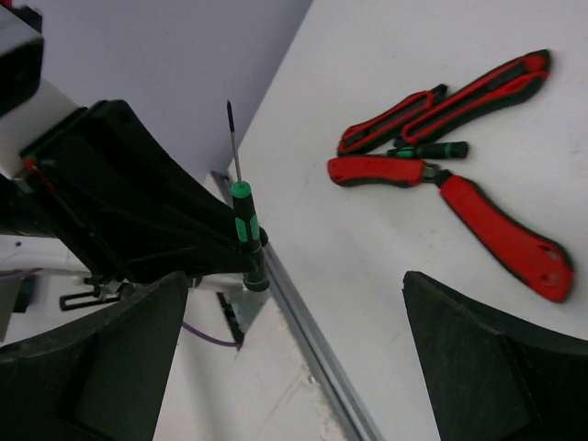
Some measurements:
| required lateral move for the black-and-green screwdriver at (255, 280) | Left. |
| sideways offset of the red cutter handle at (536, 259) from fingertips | 18.0 centimetres right. |
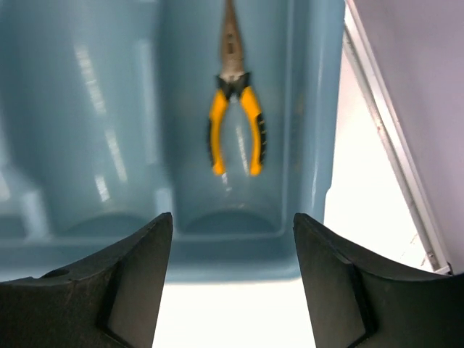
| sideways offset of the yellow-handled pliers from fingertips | 0.1 centimetres right. |
